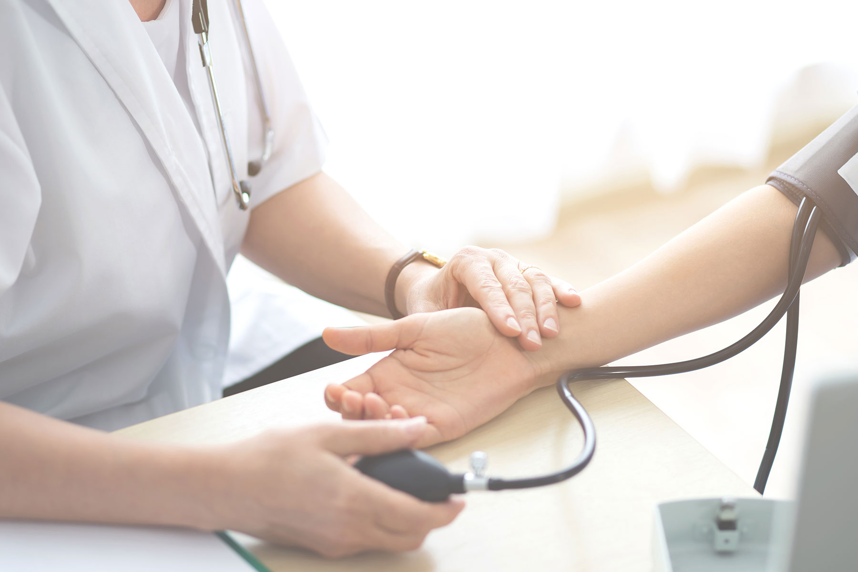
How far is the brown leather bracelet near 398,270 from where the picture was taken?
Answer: Estimated at 82.8 centimetres.
